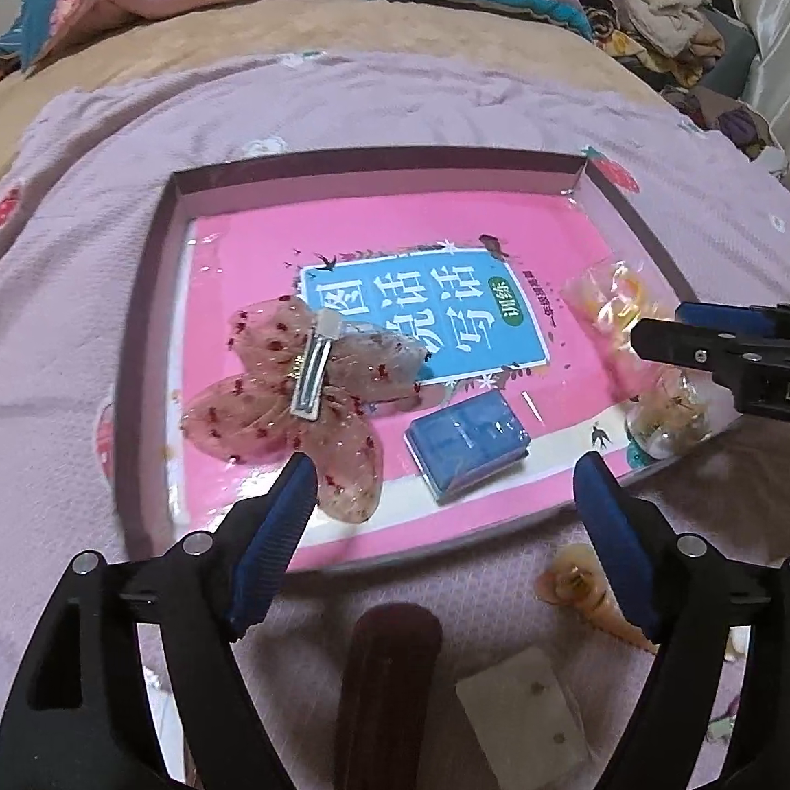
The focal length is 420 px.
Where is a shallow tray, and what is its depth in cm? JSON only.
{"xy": [145, 342], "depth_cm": 16.2}
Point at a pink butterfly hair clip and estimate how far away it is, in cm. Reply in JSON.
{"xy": [289, 400], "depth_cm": 15.6}
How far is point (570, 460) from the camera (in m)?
0.194
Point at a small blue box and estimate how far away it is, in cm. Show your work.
Location: (468, 434)
Edge pixels: (418, 469), (516, 415)
Span in pixels = √((516 − 418)² + (469 − 415)²) = 112 px
True span ≈ 4.6 cm
Distance = focal length × true span ÷ span in pixels = 420 × 4.6 ÷ 112 = 17.2 cm
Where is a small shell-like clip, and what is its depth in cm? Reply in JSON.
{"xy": [581, 594], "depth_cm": 14.3}
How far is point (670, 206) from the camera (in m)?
0.346
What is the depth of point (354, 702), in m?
0.113
